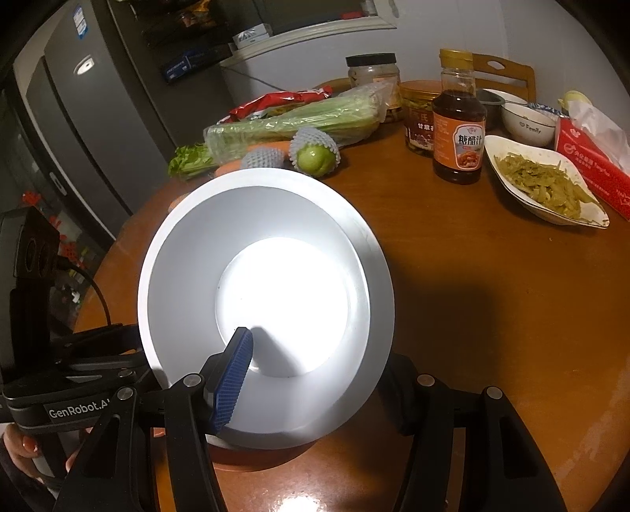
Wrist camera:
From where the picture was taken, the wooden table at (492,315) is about 13.6 centimetres away.
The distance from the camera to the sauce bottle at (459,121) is 17.0 centimetres.
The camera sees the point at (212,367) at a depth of 8.2 centimetres.
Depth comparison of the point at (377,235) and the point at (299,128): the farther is the point at (299,128).
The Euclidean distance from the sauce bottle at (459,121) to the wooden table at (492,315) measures 17.9 centimetres.
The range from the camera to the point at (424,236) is 19.5 centimetres.
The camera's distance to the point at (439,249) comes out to 18.3 centimetres.
